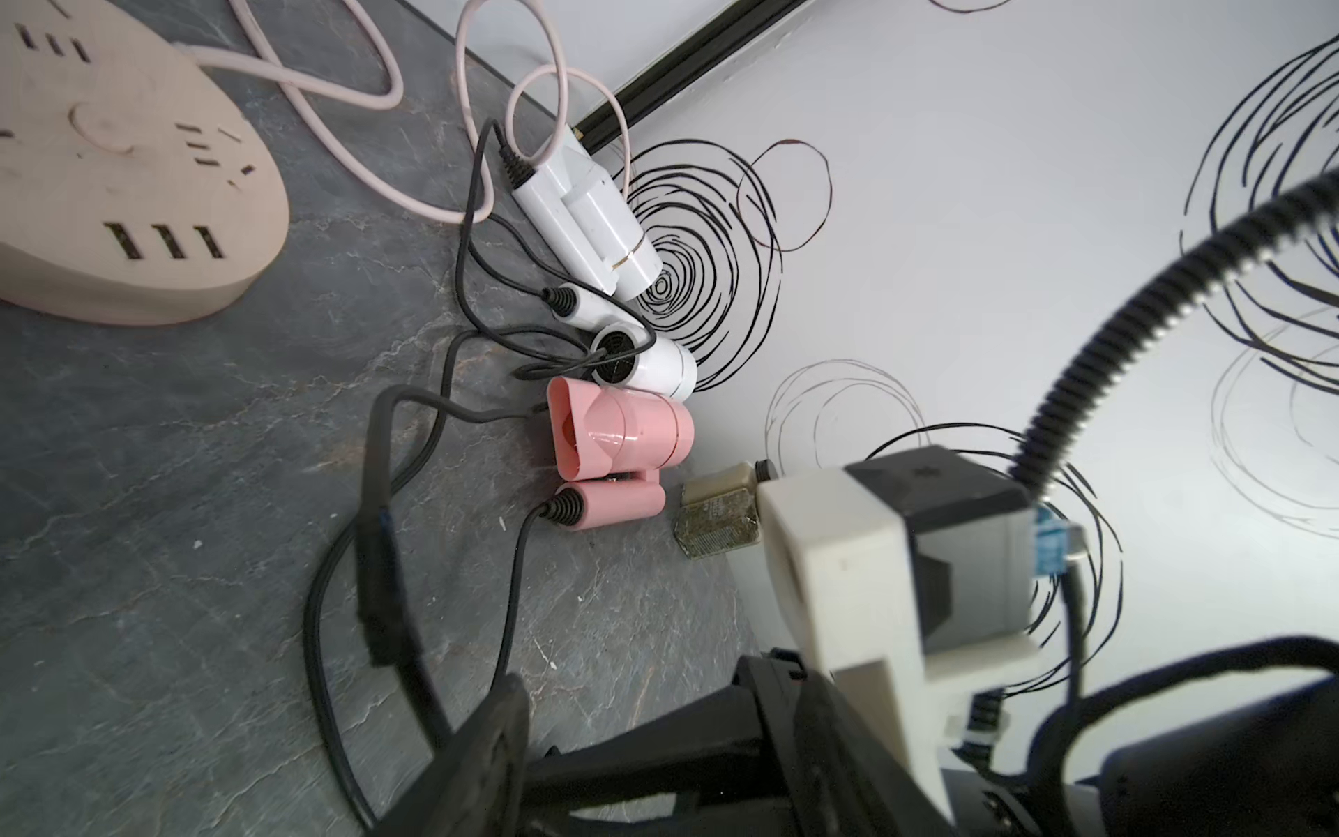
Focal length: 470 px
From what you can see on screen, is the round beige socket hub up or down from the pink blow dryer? up
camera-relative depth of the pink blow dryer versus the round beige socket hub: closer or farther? farther
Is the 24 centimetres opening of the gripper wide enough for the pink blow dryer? yes
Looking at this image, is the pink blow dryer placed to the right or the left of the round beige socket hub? right
